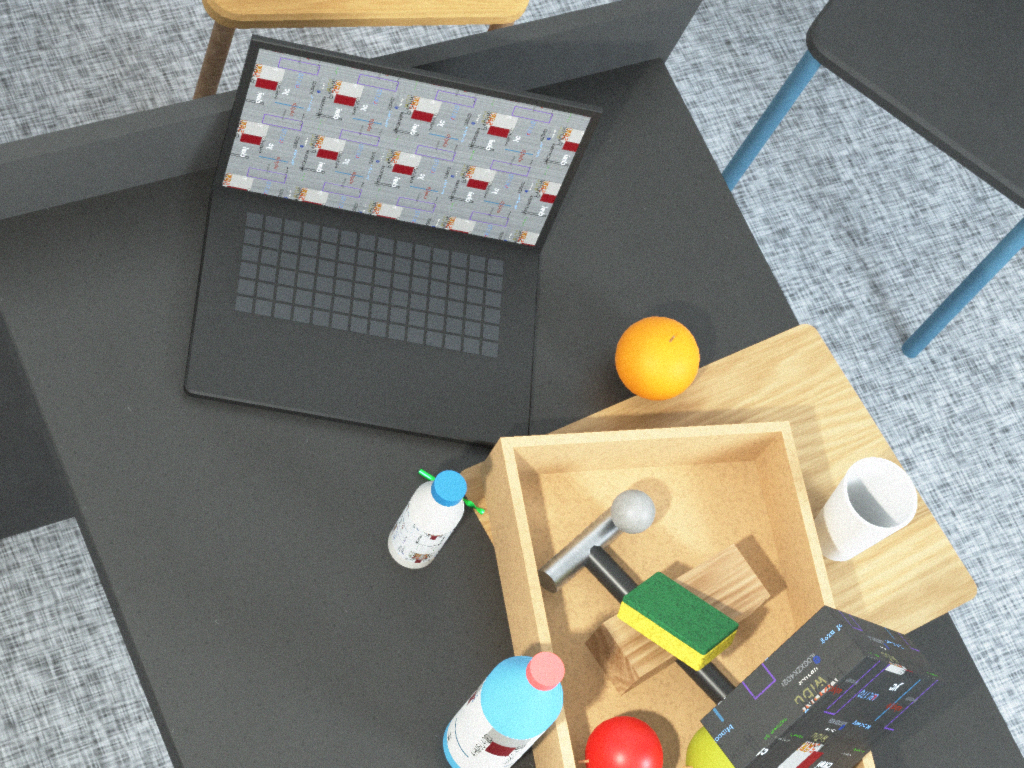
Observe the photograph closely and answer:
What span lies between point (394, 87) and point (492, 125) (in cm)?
10.5

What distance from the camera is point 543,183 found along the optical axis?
88.58 inches

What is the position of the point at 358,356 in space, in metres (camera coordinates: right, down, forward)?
(-0.149, -0.027, 2.221)

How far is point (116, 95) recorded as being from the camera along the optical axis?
3.328m

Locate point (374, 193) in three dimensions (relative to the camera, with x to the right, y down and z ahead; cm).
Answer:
(-13.6, -18.8, 226.0)

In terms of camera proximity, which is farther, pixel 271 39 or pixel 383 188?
pixel 383 188

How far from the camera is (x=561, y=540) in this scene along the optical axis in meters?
2.205

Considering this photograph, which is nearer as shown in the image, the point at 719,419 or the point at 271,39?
the point at 271,39

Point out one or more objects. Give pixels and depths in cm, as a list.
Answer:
- laptop [379, 244]: 228.1 cm
- bottle [506, 713]: 194.1 cm

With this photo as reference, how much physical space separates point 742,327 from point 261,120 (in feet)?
1.808

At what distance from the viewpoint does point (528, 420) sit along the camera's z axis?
224.2cm

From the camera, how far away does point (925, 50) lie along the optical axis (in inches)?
125.25

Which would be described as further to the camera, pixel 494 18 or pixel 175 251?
pixel 494 18

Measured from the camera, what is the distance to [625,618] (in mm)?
2114

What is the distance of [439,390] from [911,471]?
1.378 metres

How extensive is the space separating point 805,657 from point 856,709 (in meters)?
0.094

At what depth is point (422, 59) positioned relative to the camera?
2276 millimetres

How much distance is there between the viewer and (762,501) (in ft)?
7.500
